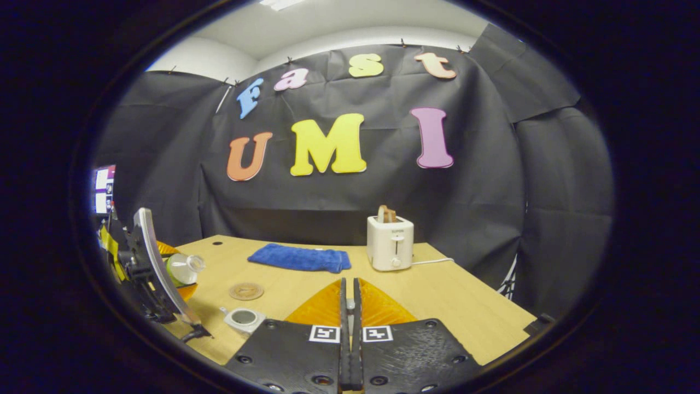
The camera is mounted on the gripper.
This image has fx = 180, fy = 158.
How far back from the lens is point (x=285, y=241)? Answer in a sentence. The estimated depth of point (x=285, y=241) from the camera is 0.890 meters.
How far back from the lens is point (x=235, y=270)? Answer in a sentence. The estimated depth of point (x=235, y=270) from the camera is 0.491 meters.
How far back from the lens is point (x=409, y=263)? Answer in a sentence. The estimated depth of point (x=409, y=263) from the camera is 0.511 meters.
